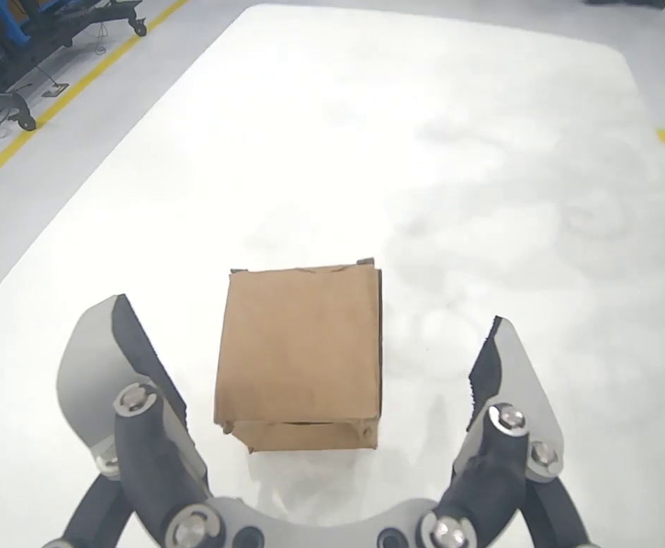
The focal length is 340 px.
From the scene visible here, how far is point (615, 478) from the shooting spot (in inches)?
7.33

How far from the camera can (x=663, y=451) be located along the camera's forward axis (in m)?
0.194

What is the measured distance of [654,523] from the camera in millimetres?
170

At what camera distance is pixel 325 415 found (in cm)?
13.0

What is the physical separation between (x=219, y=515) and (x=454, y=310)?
0.228 meters

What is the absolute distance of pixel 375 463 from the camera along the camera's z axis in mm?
192

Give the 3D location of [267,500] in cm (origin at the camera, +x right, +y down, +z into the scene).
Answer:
(-3.7, 13.0, 18.0)

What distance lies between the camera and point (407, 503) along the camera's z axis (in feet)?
0.203

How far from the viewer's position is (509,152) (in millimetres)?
363

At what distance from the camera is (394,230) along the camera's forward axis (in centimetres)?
30.1

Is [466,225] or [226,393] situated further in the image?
[466,225]

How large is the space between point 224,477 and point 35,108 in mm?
2370

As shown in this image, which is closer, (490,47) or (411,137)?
(411,137)

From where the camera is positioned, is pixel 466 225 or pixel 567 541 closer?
pixel 567 541

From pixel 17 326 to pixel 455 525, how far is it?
34.0 centimetres

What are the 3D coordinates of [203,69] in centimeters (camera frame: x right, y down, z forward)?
(-17.8, -28.3, 47.9)

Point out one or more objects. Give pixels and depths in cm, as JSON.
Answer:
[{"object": "small brown cardboard carton", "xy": [300, 364], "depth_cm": 14.1}]

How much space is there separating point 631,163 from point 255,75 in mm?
454
